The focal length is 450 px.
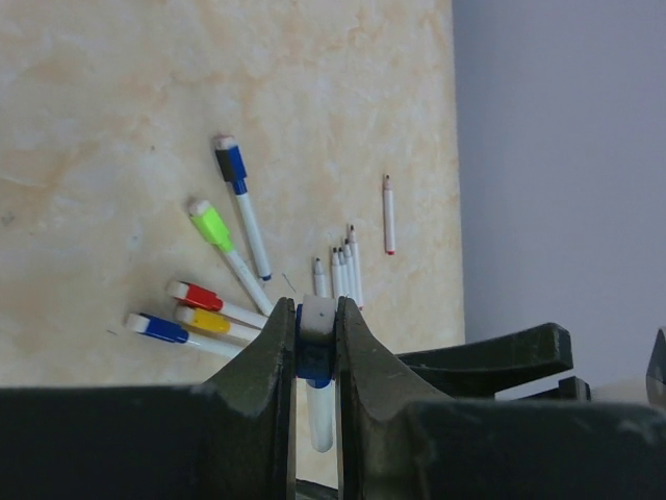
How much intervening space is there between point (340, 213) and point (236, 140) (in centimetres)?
14.0

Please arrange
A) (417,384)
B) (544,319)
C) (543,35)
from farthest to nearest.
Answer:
(544,319), (543,35), (417,384)

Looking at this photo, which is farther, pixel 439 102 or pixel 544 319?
pixel 544 319

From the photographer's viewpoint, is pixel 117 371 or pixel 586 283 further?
pixel 586 283

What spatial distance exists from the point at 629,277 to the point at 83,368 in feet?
2.17

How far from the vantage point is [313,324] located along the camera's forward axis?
4.86 inches

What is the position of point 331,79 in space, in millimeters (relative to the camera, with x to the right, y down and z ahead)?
(-2, -150, 395)

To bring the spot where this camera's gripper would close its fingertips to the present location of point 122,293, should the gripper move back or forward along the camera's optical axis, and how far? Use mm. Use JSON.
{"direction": "forward", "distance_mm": 108}

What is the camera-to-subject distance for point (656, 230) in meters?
0.58

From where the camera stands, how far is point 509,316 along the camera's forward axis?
741 millimetres

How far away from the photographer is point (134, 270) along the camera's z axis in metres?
0.26

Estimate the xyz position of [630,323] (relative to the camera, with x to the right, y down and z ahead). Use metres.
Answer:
(0.416, 0.103, 0.639)

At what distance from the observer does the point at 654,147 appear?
558 millimetres

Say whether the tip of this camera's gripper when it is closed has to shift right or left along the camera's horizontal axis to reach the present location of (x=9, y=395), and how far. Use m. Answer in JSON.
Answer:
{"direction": "left", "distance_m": 0.019}

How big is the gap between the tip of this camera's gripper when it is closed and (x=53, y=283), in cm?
16.0

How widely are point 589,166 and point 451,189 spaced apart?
0.596ft

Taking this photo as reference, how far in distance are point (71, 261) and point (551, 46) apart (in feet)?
2.01

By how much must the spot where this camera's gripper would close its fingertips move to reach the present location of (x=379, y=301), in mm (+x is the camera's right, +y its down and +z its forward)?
(55, 37, 349)

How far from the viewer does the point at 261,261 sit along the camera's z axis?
0.34 m

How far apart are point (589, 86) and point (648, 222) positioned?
190mm

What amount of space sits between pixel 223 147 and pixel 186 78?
0.155 ft

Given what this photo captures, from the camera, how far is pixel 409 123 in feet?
1.69

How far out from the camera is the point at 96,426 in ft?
0.10

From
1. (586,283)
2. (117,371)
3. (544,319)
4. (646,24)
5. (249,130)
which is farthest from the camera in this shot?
(544,319)

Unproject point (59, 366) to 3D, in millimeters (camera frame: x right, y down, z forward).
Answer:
(-146, 62, 233)

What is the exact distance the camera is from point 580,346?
691 mm

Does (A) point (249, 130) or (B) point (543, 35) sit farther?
(B) point (543, 35)
